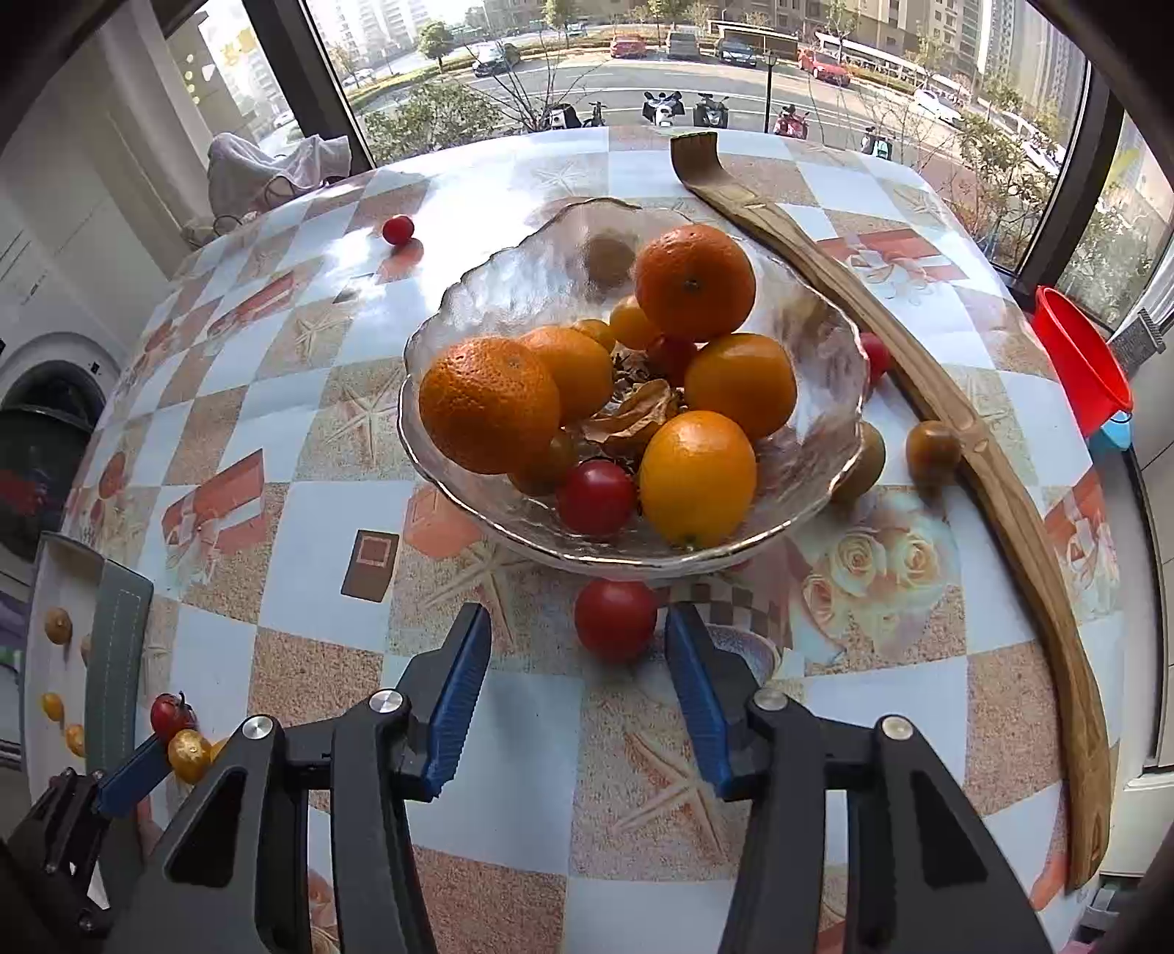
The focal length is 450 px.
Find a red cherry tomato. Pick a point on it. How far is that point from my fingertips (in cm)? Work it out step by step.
Where the fingertips would meet: at (579, 625), depth ≈ 12.9 cm
Red cherry tomato: at (614, 619), depth ≈ 11.2 cm
Forward = object depth - fingertip depth = 11.2 - 12.9 = -1.7 cm
Right of the fingertips ≈ 0.9 cm
Down from the fingertips ≈ -0.6 cm
Straight-line distance = √(forward² + right² + down²) = √((-1.7)² + 0.9² + (-0.6)²) = 2.0 cm
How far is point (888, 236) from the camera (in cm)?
18.7
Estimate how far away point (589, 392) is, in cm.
13.3
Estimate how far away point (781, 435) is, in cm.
13.0
